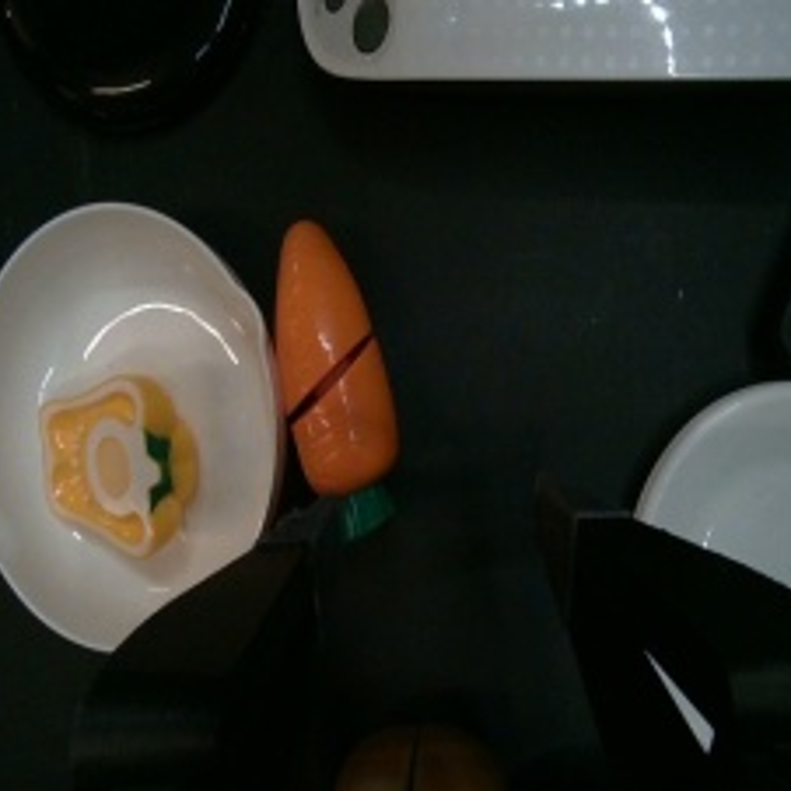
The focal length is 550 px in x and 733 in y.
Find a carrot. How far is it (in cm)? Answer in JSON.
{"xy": [334, 358], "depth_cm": 17.5}
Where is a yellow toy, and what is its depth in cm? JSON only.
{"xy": [117, 470], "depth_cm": 19.3}
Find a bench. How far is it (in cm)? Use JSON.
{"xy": [596, 281], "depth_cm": 20.4}
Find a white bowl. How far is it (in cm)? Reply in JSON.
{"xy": [33, 351], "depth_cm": 20.5}
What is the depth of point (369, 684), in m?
0.21
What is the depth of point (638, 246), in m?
0.20
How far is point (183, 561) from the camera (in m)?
0.21
